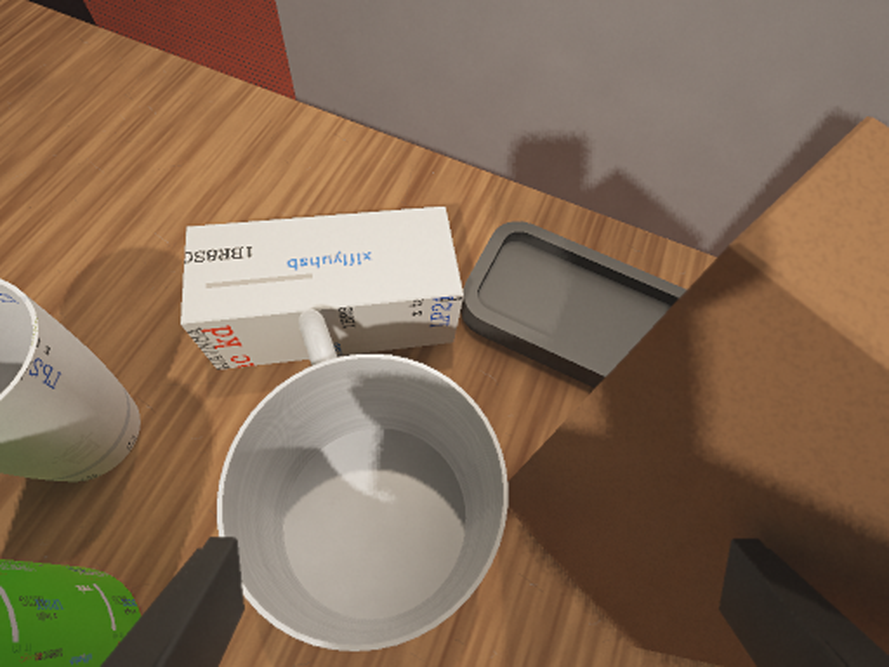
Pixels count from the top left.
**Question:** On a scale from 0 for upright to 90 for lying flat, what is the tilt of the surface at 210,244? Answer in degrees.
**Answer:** 90

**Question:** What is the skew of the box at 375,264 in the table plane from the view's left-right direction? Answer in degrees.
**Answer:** 9

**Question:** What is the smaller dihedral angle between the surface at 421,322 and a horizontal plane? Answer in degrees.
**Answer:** 90

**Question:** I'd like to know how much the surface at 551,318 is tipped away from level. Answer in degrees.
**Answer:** 0

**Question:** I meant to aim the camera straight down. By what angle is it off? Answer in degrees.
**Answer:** 27

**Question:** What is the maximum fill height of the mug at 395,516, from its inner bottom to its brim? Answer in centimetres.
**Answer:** 7.4

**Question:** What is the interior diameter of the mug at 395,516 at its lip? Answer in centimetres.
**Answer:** 8.7

